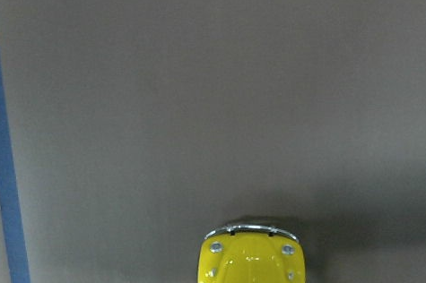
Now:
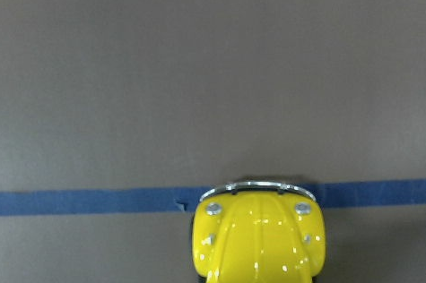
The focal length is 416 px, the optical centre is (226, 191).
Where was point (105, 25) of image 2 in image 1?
out of view
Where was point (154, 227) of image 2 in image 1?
out of view
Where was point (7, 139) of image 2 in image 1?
out of view
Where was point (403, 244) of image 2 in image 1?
out of view
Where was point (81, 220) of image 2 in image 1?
out of view
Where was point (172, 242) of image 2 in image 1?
out of view
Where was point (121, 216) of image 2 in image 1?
out of view
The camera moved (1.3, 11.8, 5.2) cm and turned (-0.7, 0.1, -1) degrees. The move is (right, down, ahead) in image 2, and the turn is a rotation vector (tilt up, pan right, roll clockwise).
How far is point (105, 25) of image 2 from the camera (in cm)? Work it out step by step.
Same point in image 1: out of view, so can't triangulate
Estimated depth ≈ 15.7 cm
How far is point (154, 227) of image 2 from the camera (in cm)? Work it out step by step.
Same point in image 1: out of view, so can't triangulate
Estimated depth ≈ 17.0 cm
